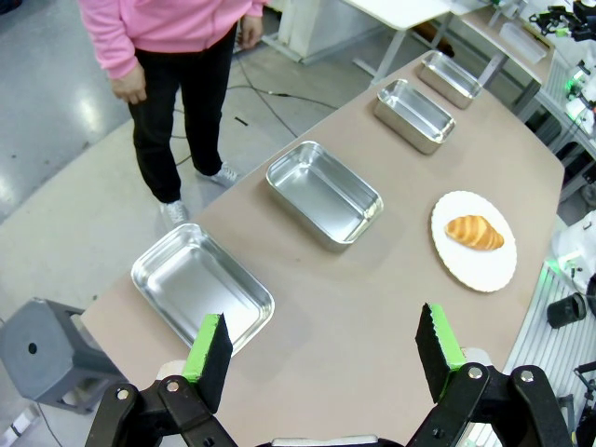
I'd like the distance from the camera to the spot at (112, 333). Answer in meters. ~0.421 meters.
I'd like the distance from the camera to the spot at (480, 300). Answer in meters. ~0.576 meters.
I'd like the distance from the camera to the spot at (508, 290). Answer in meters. ~0.600 meters.
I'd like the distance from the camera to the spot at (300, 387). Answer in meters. ~0.452 meters.
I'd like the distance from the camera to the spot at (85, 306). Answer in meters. ~1.236 meters.
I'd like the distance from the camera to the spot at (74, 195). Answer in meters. ~1.431 meters.
